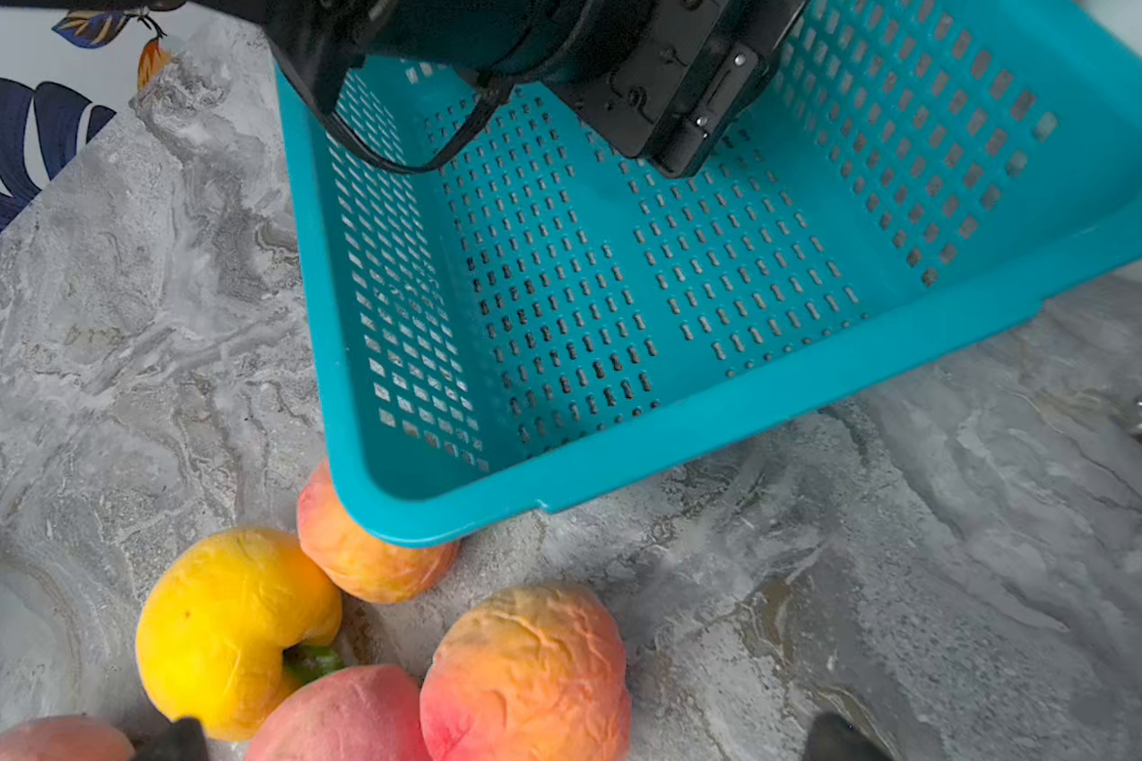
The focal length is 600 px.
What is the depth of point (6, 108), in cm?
51.9
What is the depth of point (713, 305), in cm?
28.9
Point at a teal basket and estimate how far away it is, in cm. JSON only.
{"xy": [571, 317], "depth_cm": 31.1}
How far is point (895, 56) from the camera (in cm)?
23.5
